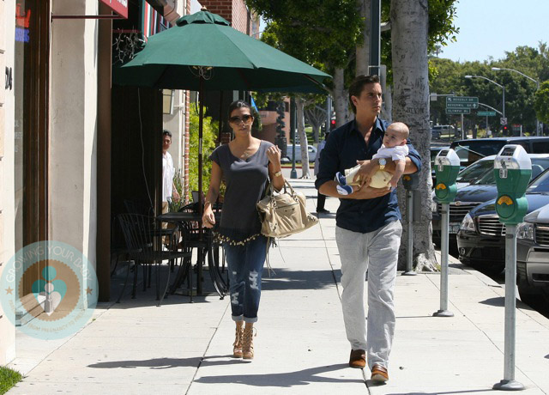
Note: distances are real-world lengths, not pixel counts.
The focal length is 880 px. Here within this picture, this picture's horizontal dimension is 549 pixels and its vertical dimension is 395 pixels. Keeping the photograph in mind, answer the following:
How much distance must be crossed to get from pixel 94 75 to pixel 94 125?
1.53 ft

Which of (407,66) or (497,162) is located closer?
(497,162)

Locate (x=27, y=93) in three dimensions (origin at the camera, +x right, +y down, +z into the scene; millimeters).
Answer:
(-2067, -873, 7375)

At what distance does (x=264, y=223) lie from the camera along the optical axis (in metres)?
6.32

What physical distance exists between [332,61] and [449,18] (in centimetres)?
695

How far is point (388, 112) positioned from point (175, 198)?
38.5 feet

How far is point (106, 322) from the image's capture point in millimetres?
7742

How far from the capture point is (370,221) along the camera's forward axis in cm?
584

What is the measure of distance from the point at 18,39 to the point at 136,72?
285 centimetres

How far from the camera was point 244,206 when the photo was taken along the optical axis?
646 cm

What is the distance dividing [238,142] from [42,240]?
212 cm

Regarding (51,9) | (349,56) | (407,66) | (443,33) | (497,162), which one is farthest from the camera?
(349,56)

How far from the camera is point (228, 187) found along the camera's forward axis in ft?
21.3

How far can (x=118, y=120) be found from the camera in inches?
432

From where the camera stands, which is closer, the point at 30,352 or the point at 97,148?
the point at 30,352

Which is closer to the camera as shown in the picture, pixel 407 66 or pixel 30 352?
pixel 30 352

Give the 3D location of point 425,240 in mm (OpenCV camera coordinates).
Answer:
(1965, 551, 11422)

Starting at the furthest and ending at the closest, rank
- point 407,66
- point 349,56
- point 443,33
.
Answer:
point 349,56
point 443,33
point 407,66

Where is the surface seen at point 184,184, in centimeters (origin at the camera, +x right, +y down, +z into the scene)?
(-161, -24, 1568)

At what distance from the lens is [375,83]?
5957 mm

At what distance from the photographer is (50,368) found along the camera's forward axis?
604 cm

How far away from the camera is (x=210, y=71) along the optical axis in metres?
10.6

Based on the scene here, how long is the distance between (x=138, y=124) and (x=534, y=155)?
7137 millimetres
